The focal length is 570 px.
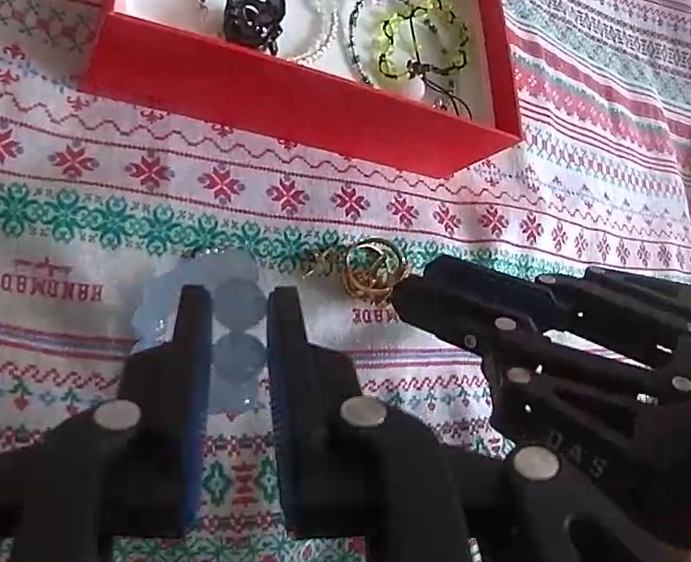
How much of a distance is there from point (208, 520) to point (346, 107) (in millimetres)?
155

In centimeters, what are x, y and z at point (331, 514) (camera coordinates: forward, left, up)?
(7.4, 0.1, -3.2)

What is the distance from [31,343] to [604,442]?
16.8 cm

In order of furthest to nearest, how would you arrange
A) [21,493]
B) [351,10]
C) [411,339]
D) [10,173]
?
[411,339]
[351,10]
[10,173]
[21,493]

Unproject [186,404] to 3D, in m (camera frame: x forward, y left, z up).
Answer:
(0.082, 0.023, -0.019)

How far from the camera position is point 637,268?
14.20 inches

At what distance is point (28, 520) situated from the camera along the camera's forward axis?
0.057m

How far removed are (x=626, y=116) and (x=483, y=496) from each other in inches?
15.86

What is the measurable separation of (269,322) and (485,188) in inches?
8.10

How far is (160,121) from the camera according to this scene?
0.202 meters

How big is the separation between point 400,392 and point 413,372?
1.1 cm

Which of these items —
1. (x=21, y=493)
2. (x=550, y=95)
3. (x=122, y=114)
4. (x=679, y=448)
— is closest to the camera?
(x=21, y=493)

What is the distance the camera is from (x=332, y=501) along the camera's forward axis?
0.245ft

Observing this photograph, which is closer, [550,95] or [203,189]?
[203,189]

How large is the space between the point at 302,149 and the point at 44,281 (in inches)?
4.69

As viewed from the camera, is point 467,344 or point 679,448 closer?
point 679,448

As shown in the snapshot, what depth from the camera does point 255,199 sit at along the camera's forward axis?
21.5 centimetres

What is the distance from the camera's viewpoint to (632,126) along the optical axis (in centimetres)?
39.6

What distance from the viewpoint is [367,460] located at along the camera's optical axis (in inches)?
3.15

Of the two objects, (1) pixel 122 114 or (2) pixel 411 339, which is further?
(2) pixel 411 339

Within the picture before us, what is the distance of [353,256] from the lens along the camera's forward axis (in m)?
0.232

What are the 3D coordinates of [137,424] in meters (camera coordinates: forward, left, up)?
(0.076, 0.029, -0.021)

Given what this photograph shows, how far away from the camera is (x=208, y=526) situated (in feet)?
0.583
